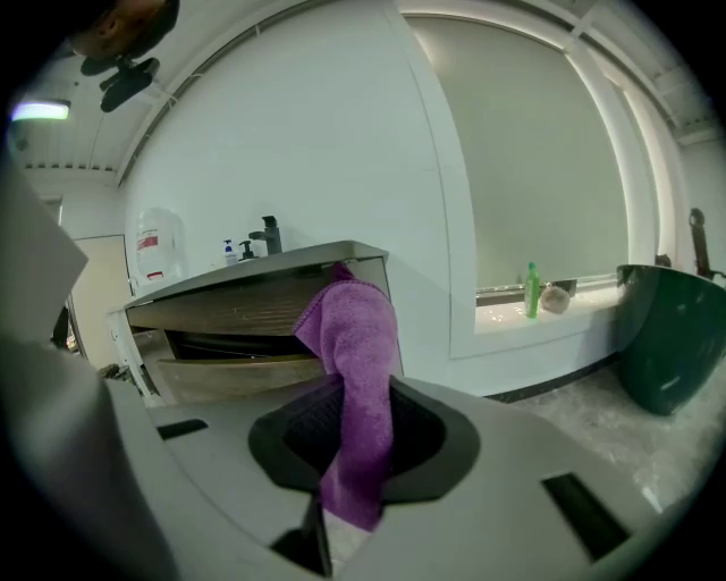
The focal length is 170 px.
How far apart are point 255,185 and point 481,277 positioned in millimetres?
1042

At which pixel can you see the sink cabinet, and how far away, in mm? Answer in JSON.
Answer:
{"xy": [239, 310], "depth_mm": 145}

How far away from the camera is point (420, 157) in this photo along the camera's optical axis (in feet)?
1.591

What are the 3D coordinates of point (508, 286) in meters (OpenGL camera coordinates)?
(0.654, 0.027, -0.642)

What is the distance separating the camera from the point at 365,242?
57.6 cm

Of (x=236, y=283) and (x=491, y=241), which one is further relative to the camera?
(x=491, y=241)

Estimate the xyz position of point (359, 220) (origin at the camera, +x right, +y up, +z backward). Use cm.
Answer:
(-1.8, 24.8, -56.5)

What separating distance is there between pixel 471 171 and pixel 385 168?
1.161 ft

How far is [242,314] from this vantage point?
14.6 cm

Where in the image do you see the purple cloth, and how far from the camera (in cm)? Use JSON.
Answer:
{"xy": [354, 342], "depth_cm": 9.7}

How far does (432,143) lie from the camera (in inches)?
18.34

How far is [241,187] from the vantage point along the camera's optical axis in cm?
60.4

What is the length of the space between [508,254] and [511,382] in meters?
0.581

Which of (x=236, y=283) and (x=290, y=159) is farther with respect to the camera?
(x=290, y=159)

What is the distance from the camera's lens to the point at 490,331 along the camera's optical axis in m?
0.564

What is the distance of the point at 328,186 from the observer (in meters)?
0.553

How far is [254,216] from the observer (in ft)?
2.040

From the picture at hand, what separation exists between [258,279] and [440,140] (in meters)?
0.718

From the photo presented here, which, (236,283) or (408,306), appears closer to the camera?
(236,283)
